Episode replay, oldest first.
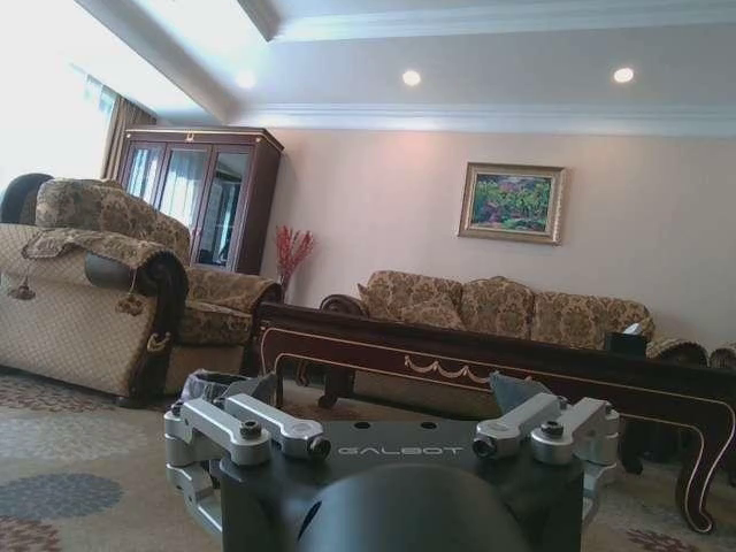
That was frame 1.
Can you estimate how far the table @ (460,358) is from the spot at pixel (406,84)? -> Looks like 2.86m.
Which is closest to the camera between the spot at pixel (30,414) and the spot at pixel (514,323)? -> The spot at pixel (30,414), I think.
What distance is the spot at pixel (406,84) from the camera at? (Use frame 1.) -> 3.77m, roughly.
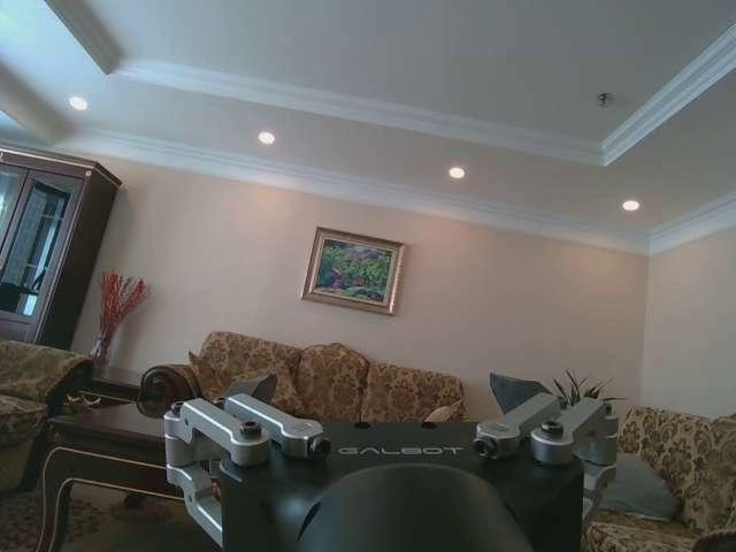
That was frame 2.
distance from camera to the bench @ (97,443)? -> Looks like 1.61m.
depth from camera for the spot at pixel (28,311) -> Approximately 3.40m.
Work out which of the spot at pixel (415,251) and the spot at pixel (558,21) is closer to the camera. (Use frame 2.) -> The spot at pixel (558,21) sits closer.
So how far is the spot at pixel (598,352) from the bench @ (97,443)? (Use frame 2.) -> 3.73m or so.
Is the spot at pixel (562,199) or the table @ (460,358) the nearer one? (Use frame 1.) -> The table @ (460,358) is closer.
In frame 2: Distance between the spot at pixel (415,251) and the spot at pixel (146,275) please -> It's about 2.33m.
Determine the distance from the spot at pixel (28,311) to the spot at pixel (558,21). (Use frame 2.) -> My estimate is 3.98m.
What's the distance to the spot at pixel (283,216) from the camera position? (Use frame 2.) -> It's about 3.99m away.
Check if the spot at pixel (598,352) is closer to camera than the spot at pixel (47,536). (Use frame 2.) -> No
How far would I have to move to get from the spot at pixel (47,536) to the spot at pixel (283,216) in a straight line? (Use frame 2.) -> 2.86m
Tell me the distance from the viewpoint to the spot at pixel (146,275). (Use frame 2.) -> Maybe 3.84m.
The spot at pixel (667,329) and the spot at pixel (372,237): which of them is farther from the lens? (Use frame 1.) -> My answer is the spot at pixel (372,237).
